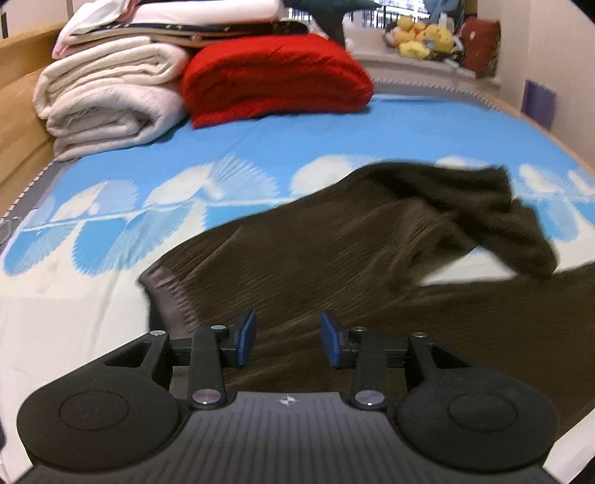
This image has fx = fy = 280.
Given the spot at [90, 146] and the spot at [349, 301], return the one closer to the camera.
The spot at [349, 301]
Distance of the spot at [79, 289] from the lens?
Roughly 35.1 centimetres
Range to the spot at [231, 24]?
Roughly 63.4 centimetres
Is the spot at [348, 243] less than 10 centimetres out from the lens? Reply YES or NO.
NO
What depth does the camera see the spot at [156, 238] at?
Roughly 42.3 centimetres
